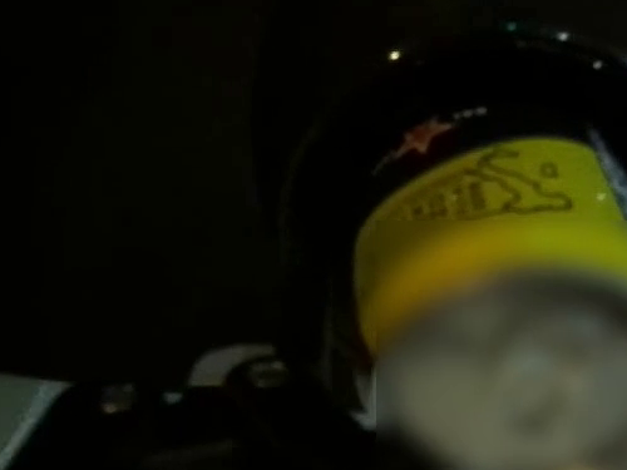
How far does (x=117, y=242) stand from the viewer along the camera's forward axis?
0.32 meters

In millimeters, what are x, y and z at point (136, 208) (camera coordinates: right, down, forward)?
(-60, -9, 314)

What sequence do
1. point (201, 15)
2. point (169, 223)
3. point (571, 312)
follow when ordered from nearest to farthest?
point (571, 312) → point (201, 15) → point (169, 223)

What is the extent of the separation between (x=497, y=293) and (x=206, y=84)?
6.75 inches

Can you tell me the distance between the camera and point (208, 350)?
351 millimetres

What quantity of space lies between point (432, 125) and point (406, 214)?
0.02 m

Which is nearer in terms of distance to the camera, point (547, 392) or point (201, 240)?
point (547, 392)

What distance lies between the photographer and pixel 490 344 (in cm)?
14.0

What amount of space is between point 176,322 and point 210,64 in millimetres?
107

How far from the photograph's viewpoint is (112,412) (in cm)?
11.3

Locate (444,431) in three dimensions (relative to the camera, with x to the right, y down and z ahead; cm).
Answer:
(2.1, 3.2, 14.9)

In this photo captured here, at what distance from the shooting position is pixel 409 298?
0.14 meters

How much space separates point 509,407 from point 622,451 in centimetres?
2.1

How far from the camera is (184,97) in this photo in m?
0.29

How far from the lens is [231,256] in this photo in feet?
1.06

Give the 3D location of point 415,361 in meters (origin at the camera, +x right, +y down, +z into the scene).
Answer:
(0.016, 0.020, 0.143)

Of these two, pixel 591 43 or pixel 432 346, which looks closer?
pixel 432 346

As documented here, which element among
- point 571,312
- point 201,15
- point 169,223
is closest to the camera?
point 571,312

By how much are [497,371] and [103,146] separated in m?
0.19

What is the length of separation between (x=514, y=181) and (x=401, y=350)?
32mm

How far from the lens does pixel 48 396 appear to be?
37.0cm

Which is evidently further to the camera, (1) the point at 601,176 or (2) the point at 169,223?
(2) the point at 169,223

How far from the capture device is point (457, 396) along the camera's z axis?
145mm
